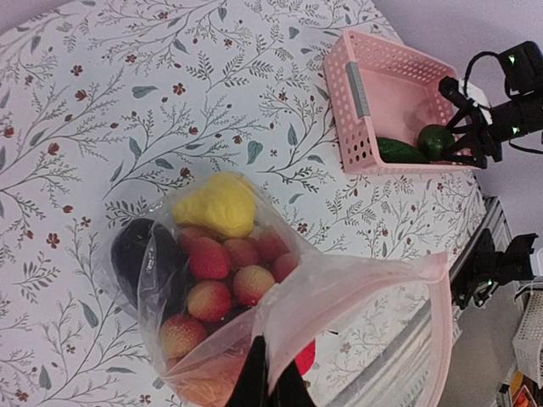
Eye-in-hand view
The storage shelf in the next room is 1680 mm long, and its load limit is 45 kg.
which is nearer, the dark eggplant at <137, 259> or the spot at <194, 56>
Tell me briefly.
The dark eggplant at <137, 259>, I think.
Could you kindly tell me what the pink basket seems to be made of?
The pink basket seems to be made of plastic.
What distance is the spot at <219, 203> from the camera at, in inches? Tell me briefly.
10.3 inches.
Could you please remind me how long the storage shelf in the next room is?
It is 1680 mm long.
How far back from the lens is the spot at <83, 19>, in inches? Tell me briefly.
Close to 11.7 inches.
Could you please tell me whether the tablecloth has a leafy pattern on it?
Yes, the tablecloth has a pattern of leaves and branches.
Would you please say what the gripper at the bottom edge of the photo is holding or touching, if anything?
The gripper appears to be touching the translucent bag that has produce in it.
Is the camera more than 20 inches away from the spot at <125, 177>? Yes or no?
no
